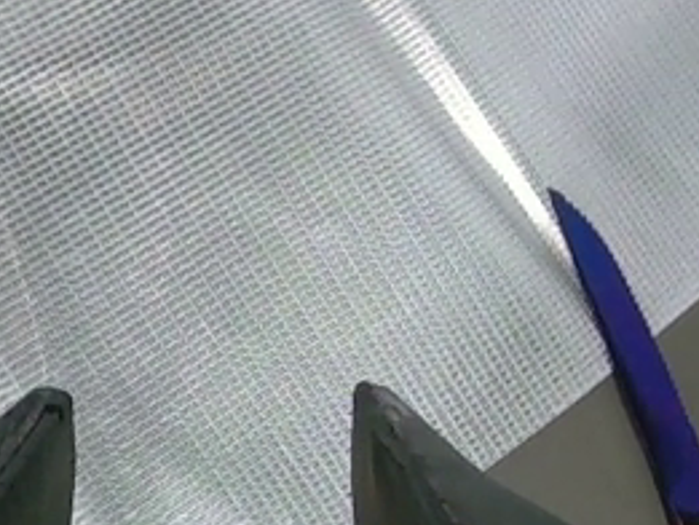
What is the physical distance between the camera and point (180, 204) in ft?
0.993

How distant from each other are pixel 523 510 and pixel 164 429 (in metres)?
0.202

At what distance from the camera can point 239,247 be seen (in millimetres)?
307

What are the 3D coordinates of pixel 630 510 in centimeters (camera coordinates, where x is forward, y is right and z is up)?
(34.1, 8.7, -7.8)

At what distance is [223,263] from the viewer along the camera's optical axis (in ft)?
0.999

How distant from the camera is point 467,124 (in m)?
0.343

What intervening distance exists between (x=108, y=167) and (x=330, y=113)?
0.072m

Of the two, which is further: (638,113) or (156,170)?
(638,113)

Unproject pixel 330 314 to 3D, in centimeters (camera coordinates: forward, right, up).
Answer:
(31.5, -0.6, -1.6)

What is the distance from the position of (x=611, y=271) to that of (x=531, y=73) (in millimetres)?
70

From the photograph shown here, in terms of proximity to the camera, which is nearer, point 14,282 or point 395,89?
point 14,282

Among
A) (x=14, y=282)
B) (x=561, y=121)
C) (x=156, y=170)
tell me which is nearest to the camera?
(x=14, y=282)

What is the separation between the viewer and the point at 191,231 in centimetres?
30.3

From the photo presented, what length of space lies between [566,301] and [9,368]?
17.6 cm

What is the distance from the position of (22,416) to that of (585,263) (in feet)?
0.818

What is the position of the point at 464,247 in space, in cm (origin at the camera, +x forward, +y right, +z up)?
(33.5, 3.5, 0.4)

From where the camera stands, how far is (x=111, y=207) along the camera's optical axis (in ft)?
0.967

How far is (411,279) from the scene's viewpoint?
1.070 feet

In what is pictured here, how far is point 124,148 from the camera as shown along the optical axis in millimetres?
299

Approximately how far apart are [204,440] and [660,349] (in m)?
0.155

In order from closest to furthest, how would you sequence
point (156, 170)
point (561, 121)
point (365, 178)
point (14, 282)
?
point (14, 282), point (156, 170), point (365, 178), point (561, 121)

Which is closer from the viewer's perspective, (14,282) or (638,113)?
(14,282)

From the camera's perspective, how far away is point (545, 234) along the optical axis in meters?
0.347
